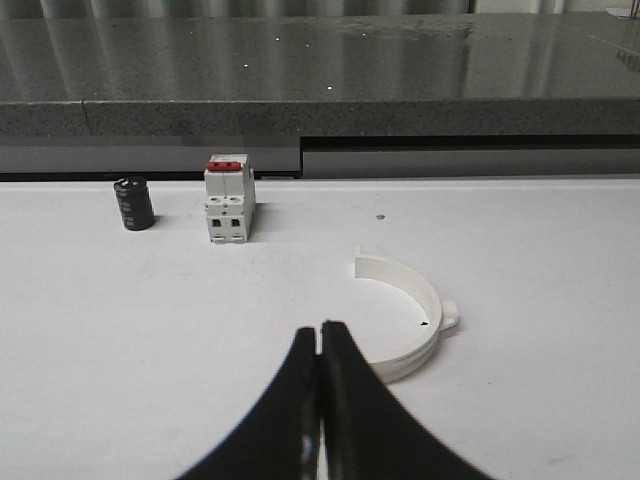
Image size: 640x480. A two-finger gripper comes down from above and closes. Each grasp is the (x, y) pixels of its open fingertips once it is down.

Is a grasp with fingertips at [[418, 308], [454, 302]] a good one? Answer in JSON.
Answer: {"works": true}

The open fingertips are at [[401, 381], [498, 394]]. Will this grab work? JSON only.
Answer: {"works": false, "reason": "finger_hits_object"}

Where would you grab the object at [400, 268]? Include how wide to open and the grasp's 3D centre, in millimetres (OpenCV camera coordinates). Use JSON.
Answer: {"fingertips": [[413, 311], [466, 309]], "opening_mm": 40, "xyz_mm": [93, 62, 373]}

